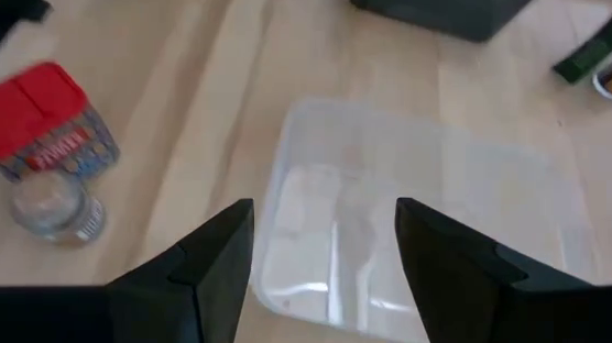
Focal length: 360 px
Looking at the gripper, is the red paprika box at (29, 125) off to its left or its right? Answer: For the red paprika box, it's left.
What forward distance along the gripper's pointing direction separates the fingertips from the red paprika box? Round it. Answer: Something like 10 cm.
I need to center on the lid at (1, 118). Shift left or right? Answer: I'm going with left.
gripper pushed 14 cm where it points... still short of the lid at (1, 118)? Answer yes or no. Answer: no
